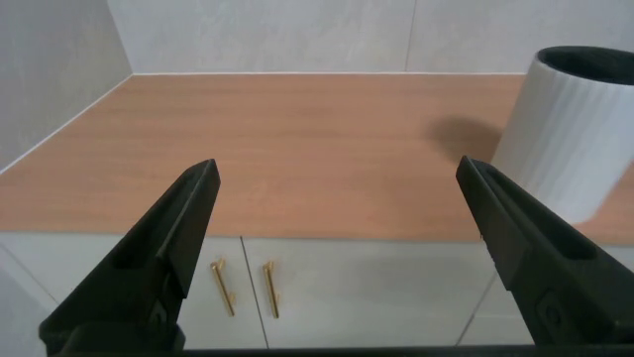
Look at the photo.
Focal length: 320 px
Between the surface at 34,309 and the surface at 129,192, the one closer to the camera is the surface at 129,192.
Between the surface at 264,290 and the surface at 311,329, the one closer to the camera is the surface at 264,290.
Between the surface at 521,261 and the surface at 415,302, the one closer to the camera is the surface at 521,261.
